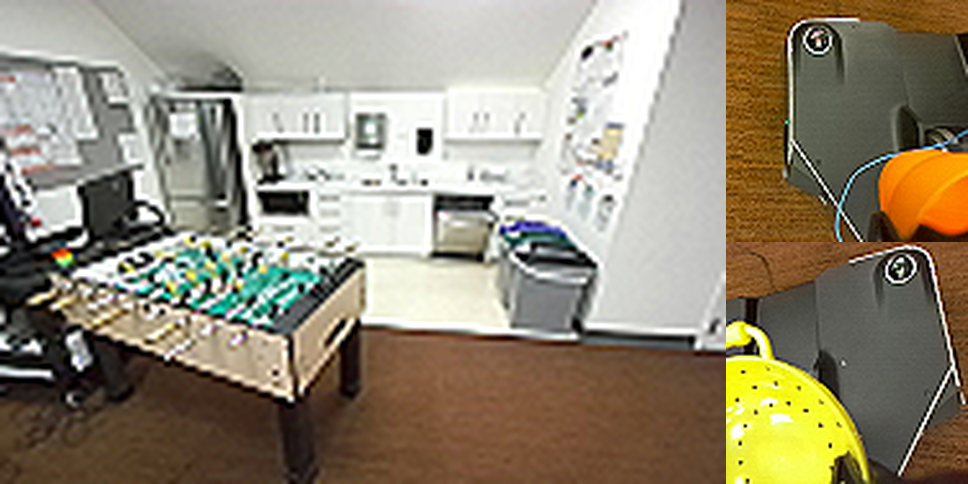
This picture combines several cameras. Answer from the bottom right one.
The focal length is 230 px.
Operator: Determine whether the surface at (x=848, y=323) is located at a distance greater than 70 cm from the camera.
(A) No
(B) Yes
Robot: (A) No
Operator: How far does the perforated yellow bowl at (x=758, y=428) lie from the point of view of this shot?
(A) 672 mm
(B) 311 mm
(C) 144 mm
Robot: (C) 144 mm
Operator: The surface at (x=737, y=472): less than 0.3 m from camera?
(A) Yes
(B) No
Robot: (A) Yes
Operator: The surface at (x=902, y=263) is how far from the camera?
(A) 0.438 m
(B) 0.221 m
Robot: (A) 0.438 m
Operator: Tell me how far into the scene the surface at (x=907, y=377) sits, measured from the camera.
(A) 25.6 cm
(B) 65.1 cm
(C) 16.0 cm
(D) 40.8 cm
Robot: (D) 40.8 cm
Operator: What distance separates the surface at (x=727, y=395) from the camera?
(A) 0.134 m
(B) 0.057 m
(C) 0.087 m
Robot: (A) 0.134 m
